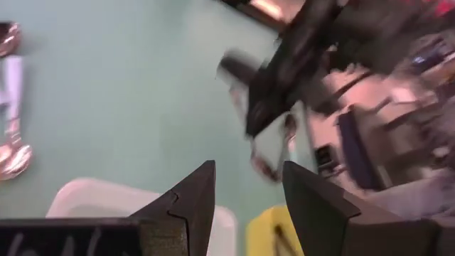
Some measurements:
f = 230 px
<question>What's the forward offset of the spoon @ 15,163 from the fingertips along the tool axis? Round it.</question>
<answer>12 cm</answer>
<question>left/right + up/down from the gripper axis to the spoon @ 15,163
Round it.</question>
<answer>24 cm left, 6 cm down</answer>
